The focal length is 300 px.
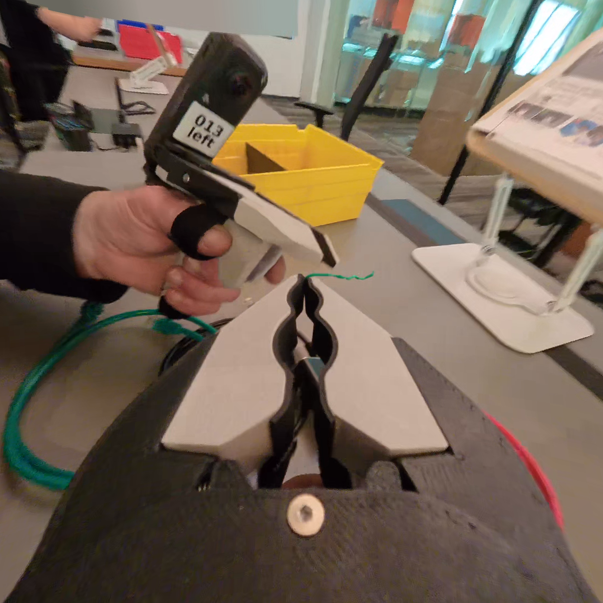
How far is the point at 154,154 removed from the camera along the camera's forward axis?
21.2 cm

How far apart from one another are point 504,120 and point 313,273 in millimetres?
327

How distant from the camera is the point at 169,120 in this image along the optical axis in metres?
0.220

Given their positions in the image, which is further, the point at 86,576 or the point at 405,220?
the point at 405,220

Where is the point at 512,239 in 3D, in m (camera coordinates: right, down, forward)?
(1.458, -0.427, 2.058)

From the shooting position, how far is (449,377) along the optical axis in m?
0.311

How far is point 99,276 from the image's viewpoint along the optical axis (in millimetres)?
240

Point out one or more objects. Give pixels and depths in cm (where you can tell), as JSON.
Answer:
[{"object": "grey table", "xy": [495, 382], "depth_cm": 31.4}, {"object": "black cable", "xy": [179, 346]}, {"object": "thin green twist tie", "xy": [338, 276]}, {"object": "coiled green ethernet cord", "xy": [29, 384]}]

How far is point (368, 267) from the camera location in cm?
44.5

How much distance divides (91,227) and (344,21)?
18.735 feet

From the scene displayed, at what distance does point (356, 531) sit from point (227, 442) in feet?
0.101

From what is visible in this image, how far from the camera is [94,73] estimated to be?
4.399 ft

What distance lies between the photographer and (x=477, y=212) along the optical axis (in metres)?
2.605

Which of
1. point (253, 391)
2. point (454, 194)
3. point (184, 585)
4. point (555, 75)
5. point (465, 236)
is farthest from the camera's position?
point (454, 194)

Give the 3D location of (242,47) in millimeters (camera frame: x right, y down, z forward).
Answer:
(-37, -164, 200)

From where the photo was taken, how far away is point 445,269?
1.525 ft

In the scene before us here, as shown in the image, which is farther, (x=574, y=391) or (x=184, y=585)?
(x=574, y=391)

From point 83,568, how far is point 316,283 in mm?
100
